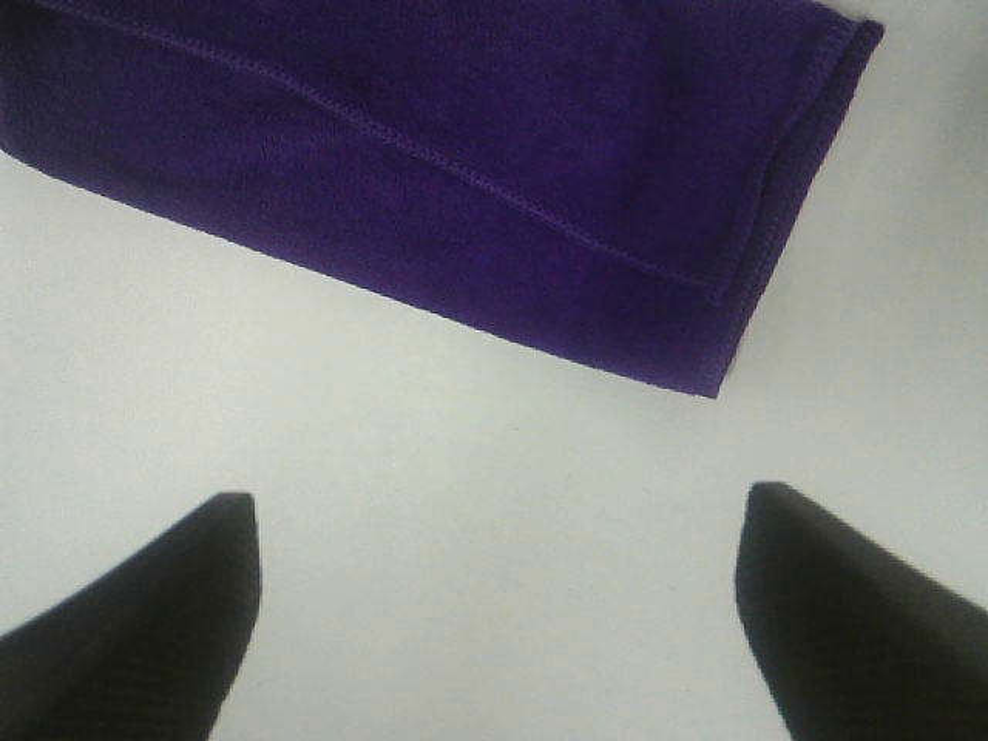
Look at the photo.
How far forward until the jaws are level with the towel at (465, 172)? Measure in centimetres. 14.5 centimetres along the approach axis.
